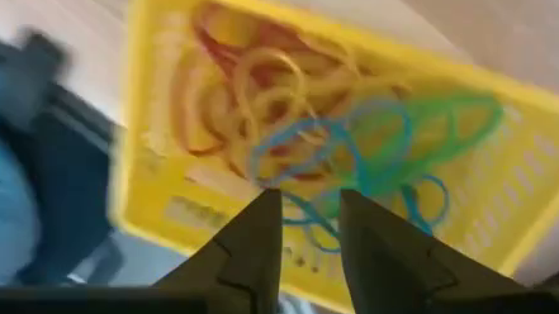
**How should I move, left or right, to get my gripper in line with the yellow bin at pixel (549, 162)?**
Right.

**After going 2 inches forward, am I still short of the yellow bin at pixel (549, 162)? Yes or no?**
no

